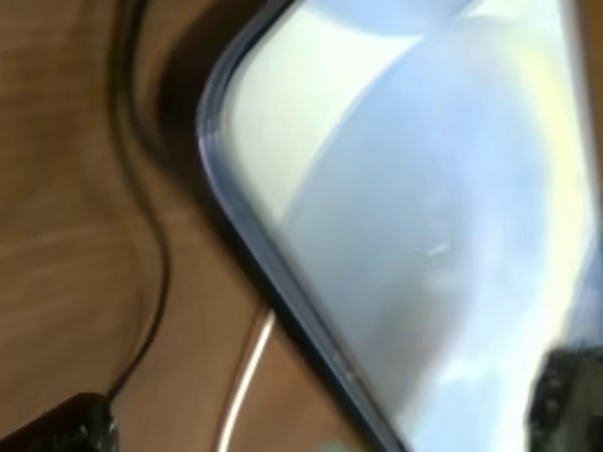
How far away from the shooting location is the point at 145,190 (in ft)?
1.322

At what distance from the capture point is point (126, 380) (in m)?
0.480

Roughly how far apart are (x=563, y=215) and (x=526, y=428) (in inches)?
1.83

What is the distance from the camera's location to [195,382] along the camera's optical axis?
570 millimetres

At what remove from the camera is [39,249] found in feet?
1.171

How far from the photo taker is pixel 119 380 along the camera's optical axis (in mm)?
472

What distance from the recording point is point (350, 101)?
0.270 feet

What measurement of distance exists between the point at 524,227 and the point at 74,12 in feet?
0.778

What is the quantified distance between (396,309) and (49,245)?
0.291 meters

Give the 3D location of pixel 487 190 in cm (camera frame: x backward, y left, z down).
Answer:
(-11.3, -2.9, -0.6)

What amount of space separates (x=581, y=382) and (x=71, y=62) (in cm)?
24.6

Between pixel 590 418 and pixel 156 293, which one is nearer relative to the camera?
pixel 590 418

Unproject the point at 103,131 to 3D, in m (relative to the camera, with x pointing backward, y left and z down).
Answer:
(-0.354, 0.089, -0.044)

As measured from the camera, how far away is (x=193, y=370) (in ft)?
1.822

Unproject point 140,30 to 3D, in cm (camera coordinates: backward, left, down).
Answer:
(-34.1, 7.1, -8.8)

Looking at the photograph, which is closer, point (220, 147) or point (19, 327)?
point (220, 147)

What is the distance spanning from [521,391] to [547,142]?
0.173 feet

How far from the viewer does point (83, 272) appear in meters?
0.393

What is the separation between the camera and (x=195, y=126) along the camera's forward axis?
6.5 cm

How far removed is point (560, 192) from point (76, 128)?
25.5 centimetres

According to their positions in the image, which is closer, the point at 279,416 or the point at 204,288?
the point at 204,288

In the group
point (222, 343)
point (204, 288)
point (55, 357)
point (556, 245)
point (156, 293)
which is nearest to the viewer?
point (556, 245)

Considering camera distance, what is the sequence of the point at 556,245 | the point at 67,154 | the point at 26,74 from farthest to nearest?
1. the point at 67,154
2. the point at 26,74
3. the point at 556,245
